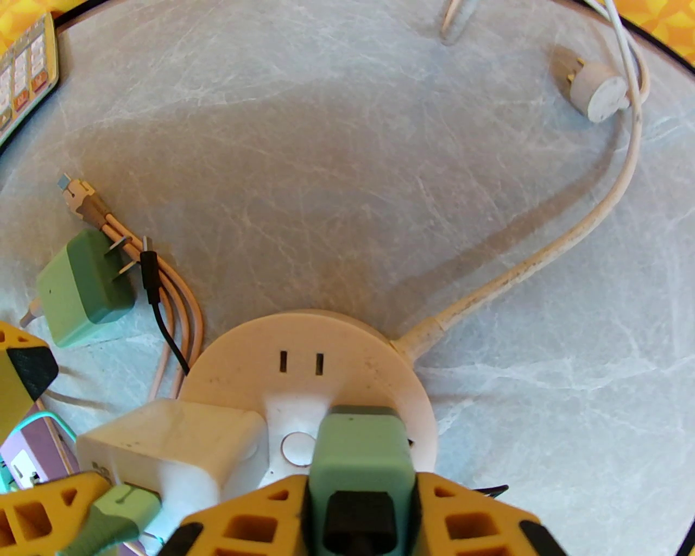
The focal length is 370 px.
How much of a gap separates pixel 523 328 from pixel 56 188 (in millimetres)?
263

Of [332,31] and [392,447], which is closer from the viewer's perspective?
[392,447]

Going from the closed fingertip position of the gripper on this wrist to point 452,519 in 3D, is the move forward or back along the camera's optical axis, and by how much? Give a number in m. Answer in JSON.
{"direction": "back", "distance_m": 0.025}

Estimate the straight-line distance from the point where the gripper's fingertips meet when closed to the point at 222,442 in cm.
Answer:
4.0

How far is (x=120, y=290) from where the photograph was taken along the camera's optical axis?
0.457ft

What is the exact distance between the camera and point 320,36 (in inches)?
5.93

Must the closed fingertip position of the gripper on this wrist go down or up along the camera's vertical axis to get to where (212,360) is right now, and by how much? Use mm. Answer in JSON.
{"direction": "up", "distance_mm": 26}

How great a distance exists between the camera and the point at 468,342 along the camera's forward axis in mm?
157

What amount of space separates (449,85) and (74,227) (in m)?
0.210

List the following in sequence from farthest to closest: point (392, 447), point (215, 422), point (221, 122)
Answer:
point (221, 122) > point (215, 422) > point (392, 447)

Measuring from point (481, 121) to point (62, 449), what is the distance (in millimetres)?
298

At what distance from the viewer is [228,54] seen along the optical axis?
149 mm

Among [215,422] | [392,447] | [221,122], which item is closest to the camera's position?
[392,447]

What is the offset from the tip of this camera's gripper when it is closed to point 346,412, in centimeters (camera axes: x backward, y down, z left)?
(-2.4, -1.2, 0.3)

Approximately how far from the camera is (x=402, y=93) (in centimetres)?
15.3

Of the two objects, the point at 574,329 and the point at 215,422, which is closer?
the point at 215,422

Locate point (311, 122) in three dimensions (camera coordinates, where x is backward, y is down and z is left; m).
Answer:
(-0.152, -0.080, 0.017)

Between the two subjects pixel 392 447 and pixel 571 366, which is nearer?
pixel 392 447

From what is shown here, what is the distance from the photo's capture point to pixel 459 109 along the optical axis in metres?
0.154

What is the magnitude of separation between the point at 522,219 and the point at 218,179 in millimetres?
142

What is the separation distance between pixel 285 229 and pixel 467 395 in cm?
11.0

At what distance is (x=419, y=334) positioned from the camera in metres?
0.152

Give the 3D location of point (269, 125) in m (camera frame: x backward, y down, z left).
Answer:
(-0.151, -0.079, 0.037)

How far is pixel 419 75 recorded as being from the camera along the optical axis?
0.153m

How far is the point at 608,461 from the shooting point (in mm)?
162

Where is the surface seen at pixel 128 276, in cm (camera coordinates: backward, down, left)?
(-14.9, -1.0, 10.6)

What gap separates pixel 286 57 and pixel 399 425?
6.76 inches
